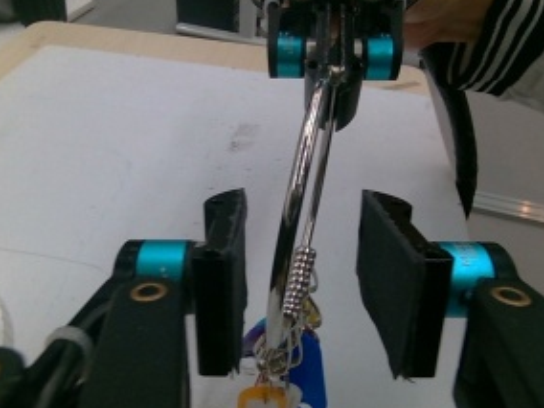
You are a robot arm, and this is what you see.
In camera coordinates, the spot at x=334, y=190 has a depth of 0.388 metres.
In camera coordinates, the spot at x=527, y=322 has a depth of 0.063 metres.
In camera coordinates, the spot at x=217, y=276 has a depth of 0.076 metres.
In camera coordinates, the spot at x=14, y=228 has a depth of 0.321 metres.
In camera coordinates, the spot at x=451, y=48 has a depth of 0.284 metres.
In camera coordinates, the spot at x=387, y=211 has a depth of 0.097 metres.
